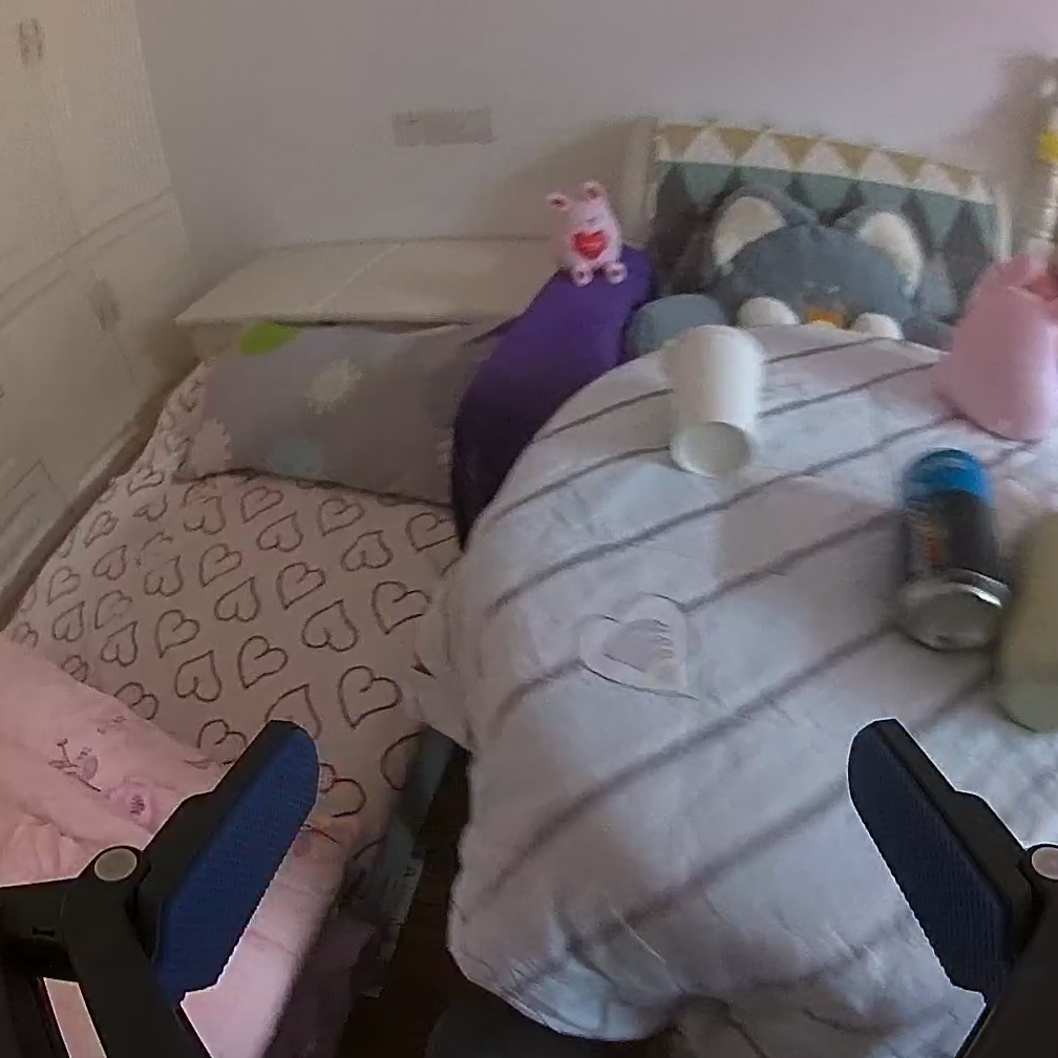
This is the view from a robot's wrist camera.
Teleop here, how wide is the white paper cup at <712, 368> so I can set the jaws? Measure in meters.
0.058 m.
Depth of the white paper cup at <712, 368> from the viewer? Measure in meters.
0.415 m.
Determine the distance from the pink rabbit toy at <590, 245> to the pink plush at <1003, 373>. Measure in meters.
0.704 m.
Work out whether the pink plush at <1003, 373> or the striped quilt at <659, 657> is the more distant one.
The pink plush.
